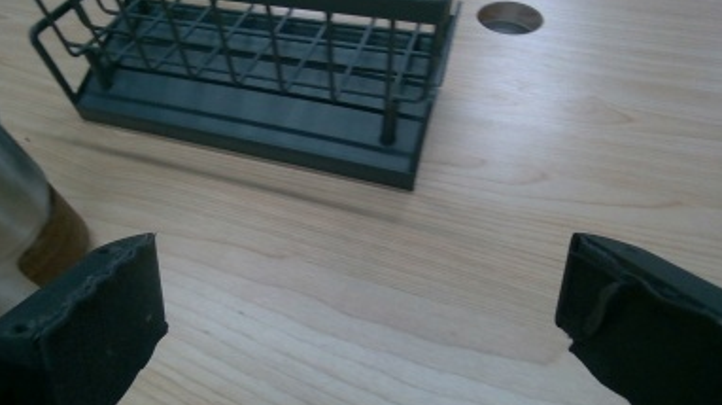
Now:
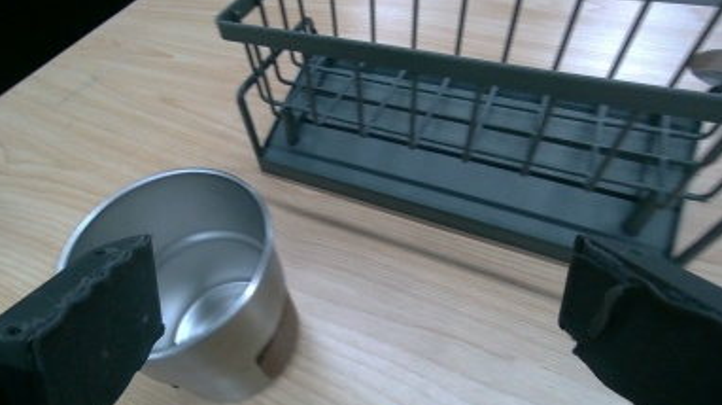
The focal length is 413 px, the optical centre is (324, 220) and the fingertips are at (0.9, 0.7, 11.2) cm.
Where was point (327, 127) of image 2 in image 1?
[141, 71]
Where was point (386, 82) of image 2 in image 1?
[200, 27]
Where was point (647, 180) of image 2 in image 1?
[391, 91]
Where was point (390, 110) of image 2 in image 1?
[198, 52]
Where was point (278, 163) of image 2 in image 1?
[93, 108]
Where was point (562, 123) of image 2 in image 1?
[344, 53]
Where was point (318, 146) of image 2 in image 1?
[131, 89]
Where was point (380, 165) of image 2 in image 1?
[188, 103]
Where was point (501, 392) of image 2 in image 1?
[267, 285]
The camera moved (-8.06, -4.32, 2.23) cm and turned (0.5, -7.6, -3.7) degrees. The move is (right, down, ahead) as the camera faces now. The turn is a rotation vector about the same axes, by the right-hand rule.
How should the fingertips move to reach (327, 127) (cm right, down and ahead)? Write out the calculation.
Same point in image 1: (141, 71)
Lens distortion: small
With the camera's turn undone = (141, 71) rotated by (-0.5, 7.6, 3.7) degrees = (213, 73)
Parallax in x = 213 - 327 = -114 px
Pixels from centre = 213 - 324 = -111 px
Depth = (focal length * move right - pixels from centre * move ahead) / parallax = (413 * (-8.06) - (-111) * 2.23) / (-114) = (-3328.78 - (-247.53)) / (-114) = -3081.25 / (-114) = 27.0 cm
Right of the camera = (x - centre x) * depth / focal length = (327 - 324) * 27.0 / 413 = 0.2 cm
Down from the camera = (y - centre y) * depth / focal length = (127 - 220) * 27.0 / 413 = -6.1 cm
From the fingertips = (right, down, depth) - fingertips = (0.2, -6.1, 27.0) - (0.9, 0.7, 11.2) = (-0.7, -6.8, 15.8) cm
Would closing now pinch that exact spot? no
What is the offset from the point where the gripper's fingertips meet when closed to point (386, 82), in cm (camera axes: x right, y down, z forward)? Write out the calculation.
Same point in image 1: (200, 27)
Lens distortion: small
With the camera's turn undone = (200, 27) rotated by (-0.5, 7.6, 3.7) degrees = (270, 31)
Parallax in x = 270 - 386 = -116 px
Pixels from centre = 270 - 324 = -54 px
Depth = (focal length * move right - pixels from centre * move ahead) / parallax = (413 * (-8.06) - (-54) * 2.23) / (-116) = (-3328.78 - (-120.42)) / (-116) = -3208.36 / (-116) = 27.7 cm
Right of the camera = (x - centre x) * depth / focal length = (386 - 324) * 27.7 / 413 = 4.2 cm
Down from the camera = (y - centre y) * depth / focal length = (82 - 220) * 27.7 / 413 = -9.3 cm
From the fingertips = (right, down, depth) - fingertips = (4.2, -9.3, 27.7) - (0.9, 0.7, 11.2) = (3.3, -10.0, 16.5) cm
Would closing now pinch that exact spot? no
